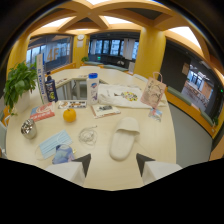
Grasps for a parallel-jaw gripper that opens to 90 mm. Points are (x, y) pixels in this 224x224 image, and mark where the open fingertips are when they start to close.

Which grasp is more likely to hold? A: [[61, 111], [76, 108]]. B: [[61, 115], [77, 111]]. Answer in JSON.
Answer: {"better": "B", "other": "misses"}

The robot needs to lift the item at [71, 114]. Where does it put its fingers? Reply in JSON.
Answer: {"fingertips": [[62, 116], [77, 112]]}

